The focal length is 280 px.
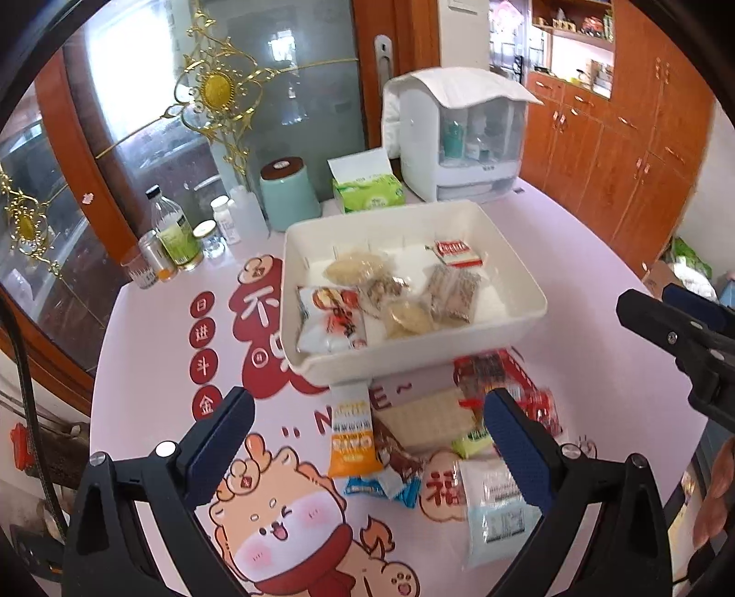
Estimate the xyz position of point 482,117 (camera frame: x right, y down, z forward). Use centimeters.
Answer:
(21.8, -36.4, 40.5)

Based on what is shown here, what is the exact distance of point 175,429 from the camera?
0.304 meters

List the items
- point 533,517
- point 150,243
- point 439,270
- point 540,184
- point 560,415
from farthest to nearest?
point 540,184 → point 150,243 → point 439,270 → point 560,415 → point 533,517

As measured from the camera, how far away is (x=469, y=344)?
0.986 ft

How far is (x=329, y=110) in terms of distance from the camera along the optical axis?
48.0 centimetres

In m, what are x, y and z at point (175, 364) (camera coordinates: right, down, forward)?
(-0.300, 0.083, 0.368)

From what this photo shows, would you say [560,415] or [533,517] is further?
[560,415]

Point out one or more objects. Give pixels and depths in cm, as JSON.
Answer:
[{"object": "green tissue pack", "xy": [368, 191], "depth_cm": 50.7}, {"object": "pink printed tablecloth", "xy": [597, 257], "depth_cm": 43.8}, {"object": "red-and-white packet", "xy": [457, 252], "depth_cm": 42.7}, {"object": "white tray", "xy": [523, 317], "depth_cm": 27.5}, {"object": "white cabinet-shaped box", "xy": [460, 138], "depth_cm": 43.4}, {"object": "pale wafer pack", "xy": [427, 420], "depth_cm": 27.9}]

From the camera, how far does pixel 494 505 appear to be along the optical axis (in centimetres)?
20.7

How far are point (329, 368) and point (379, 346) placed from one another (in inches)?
2.37

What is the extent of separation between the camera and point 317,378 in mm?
304

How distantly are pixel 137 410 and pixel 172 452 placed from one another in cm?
41.6

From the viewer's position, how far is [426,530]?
0.727 ft

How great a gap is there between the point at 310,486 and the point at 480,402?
0.206 meters

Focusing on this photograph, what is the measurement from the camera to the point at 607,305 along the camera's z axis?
0.364m

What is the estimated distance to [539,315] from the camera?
0.273 m

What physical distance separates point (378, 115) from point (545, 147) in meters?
1.745

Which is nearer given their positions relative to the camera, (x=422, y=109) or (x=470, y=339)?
(x=470, y=339)
